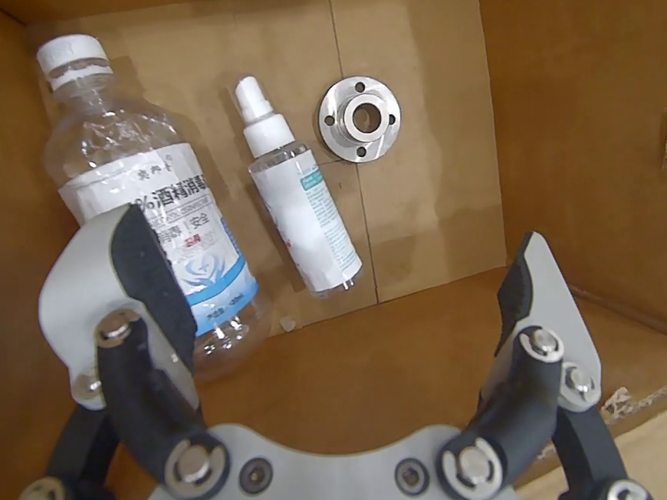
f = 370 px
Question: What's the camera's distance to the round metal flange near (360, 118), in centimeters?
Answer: 25.2 centimeters or so.

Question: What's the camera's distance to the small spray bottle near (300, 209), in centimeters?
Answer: 21.4 centimeters or so.

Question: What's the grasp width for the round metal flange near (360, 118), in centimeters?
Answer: I'd say 5.7 centimeters.

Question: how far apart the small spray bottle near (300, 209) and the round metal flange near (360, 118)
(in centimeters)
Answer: About 8.3 centimeters apart.

